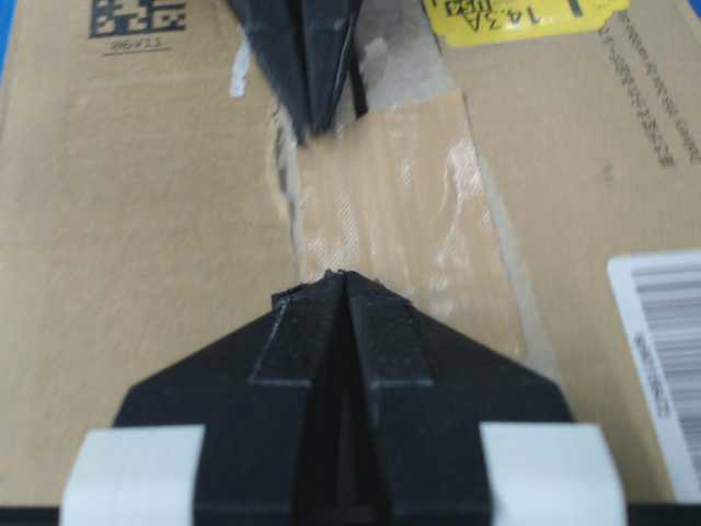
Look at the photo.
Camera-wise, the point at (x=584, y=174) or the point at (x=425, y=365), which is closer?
the point at (x=425, y=365)

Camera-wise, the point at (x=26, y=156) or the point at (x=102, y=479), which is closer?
the point at (x=102, y=479)

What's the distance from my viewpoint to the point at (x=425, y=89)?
approx. 196 mm

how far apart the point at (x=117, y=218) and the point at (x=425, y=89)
approx. 91 mm

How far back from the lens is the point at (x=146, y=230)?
approx. 188 mm

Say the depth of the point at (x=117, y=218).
approx. 190 mm

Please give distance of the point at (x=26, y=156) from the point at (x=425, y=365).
approx. 149 mm

